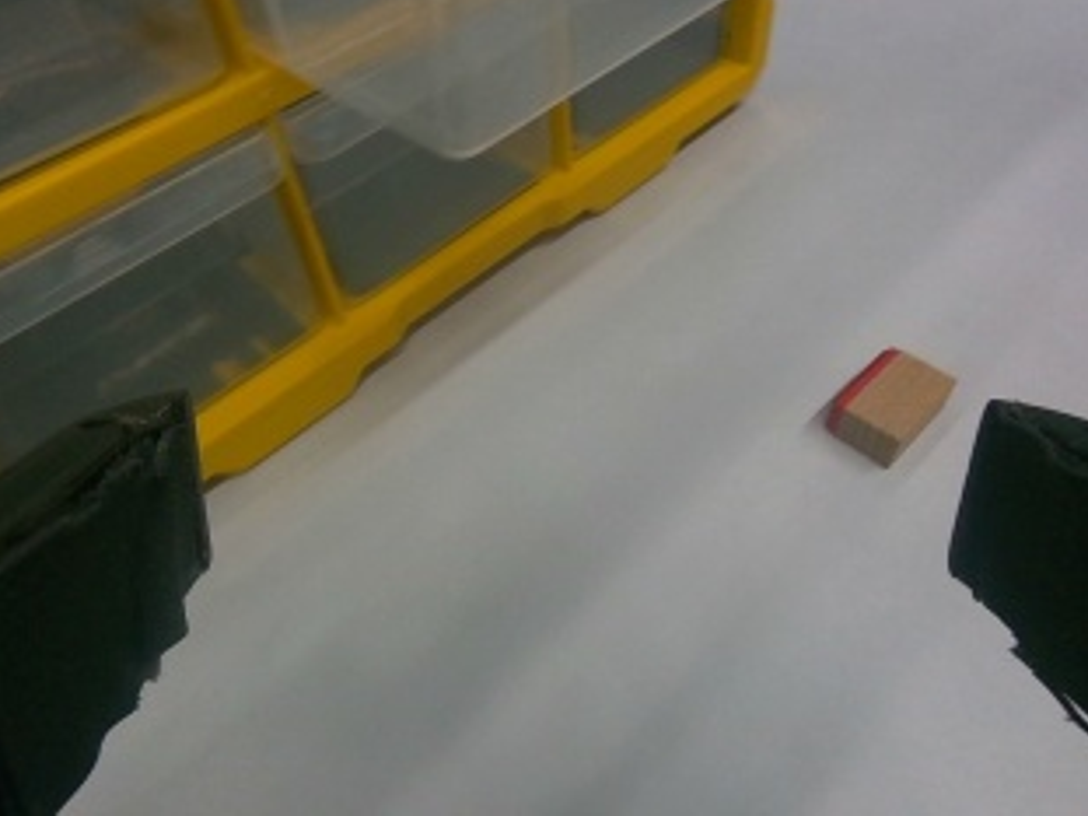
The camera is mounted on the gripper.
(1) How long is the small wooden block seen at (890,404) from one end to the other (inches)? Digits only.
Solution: 1.5
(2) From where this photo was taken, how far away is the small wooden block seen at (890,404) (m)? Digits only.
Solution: 0.244
